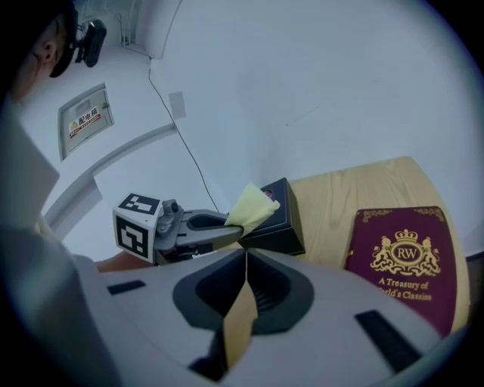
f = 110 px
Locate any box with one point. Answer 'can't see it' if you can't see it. [276, 220]
